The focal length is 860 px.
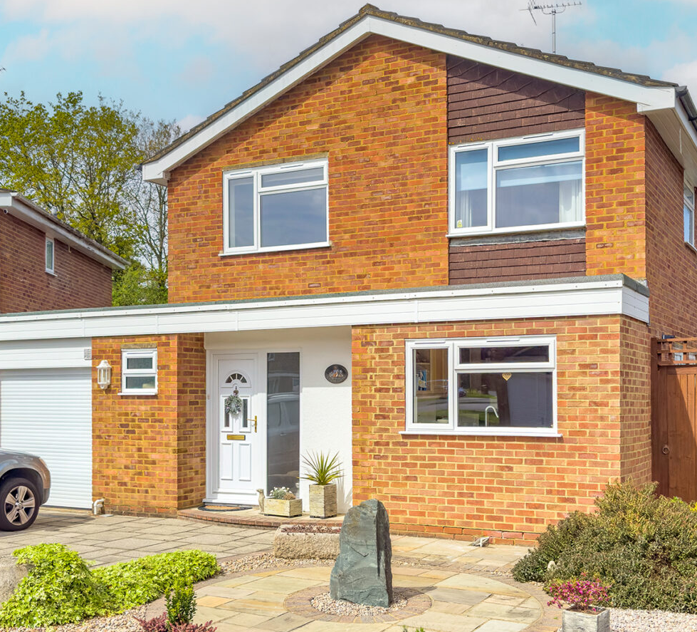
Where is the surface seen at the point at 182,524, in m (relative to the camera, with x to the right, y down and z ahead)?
(-2.24, 2.82, 11.66)

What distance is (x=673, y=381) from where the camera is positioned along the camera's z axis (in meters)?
10.5

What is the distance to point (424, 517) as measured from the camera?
404 inches

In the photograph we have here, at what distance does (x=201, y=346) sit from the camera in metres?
12.9

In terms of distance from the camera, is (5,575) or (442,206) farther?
(442,206)

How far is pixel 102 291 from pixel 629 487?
17.0m

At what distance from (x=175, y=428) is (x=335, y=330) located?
8.84ft

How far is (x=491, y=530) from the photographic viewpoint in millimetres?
9813

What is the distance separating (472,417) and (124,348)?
223 inches

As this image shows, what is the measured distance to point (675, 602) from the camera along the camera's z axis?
270 inches

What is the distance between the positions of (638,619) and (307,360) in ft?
21.6

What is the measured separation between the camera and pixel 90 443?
13.5 metres

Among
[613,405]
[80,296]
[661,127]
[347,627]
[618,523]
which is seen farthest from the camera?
[80,296]

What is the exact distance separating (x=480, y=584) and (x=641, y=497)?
173 centimetres

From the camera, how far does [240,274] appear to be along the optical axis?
1307cm

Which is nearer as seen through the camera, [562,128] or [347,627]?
[347,627]

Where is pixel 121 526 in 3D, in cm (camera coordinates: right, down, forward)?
(-306, 284, 1168)

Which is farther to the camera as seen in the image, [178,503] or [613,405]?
[178,503]

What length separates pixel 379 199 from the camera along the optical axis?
11.9 meters

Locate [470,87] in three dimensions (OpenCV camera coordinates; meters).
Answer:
(1.63, -3.05, 11.44)

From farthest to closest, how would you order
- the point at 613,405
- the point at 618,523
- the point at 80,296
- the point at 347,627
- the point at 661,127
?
the point at 80,296 → the point at 661,127 → the point at 613,405 → the point at 618,523 → the point at 347,627

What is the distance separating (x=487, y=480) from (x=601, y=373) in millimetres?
1840

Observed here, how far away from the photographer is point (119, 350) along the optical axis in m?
13.0
